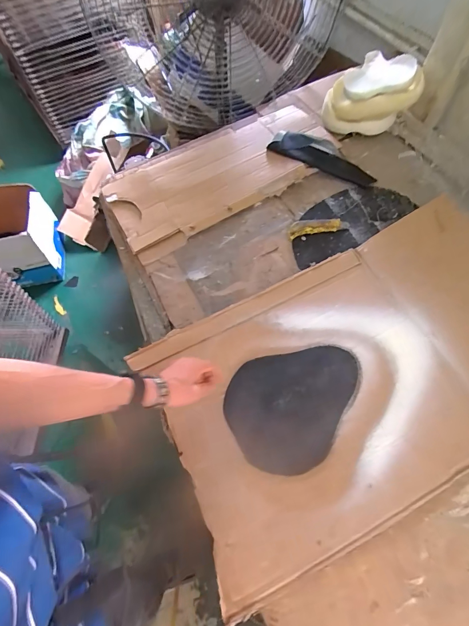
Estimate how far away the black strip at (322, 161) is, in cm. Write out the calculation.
Endpoints: (272, 139), (376, 180)
True span ≈ 29.1 cm
Span in pixels = √((376 − 272)² + (180 − 139)²) = 112 px
Focal length ≈ 340 px
Distance from the camera = focal length × true span / span in pixels = 340 × 29.1 / 112 = 88.3 cm
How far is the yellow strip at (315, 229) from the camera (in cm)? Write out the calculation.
Endpoints: (288, 235), (347, 223)
True span ≈ 14.3 cm
Span in pixels = √((347 − 288)² + (235 − 223)²) = 60 px
Distance from the camera = focal length × true span / span in pixels = 340 × 14.3 / 60 = 81.0 cm
